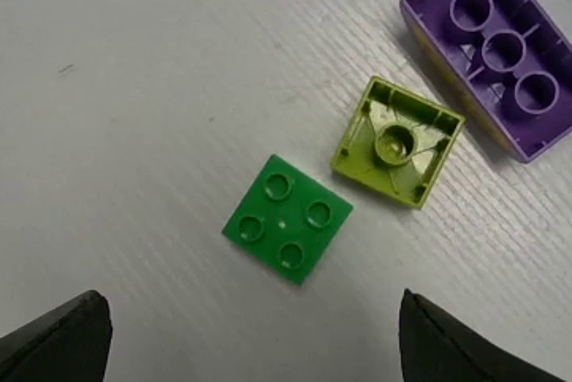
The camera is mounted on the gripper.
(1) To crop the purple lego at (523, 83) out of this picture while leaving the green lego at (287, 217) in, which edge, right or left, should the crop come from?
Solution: right
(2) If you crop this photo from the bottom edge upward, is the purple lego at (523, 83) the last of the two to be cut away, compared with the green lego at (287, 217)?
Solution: yes
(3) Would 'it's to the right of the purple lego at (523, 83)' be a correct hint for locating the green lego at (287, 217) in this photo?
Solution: no
